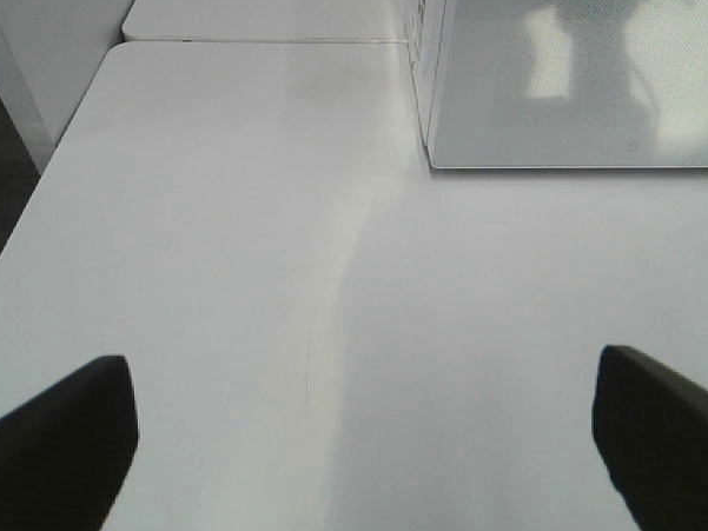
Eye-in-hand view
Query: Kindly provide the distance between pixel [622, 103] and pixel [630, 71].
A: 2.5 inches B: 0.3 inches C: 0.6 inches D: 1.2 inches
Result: D
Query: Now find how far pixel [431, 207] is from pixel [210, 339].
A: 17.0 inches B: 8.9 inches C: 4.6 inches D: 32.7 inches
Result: B
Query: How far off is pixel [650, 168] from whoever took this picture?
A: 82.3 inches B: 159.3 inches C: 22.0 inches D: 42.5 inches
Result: C
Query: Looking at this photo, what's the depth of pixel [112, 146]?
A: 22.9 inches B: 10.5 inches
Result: A
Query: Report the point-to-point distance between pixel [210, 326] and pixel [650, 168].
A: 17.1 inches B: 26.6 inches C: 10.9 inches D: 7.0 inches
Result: A
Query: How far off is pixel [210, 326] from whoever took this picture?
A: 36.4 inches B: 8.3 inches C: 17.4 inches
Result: C
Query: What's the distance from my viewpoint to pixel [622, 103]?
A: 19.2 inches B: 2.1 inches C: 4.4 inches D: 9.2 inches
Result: A
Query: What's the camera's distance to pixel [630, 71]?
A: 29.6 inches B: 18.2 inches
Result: B
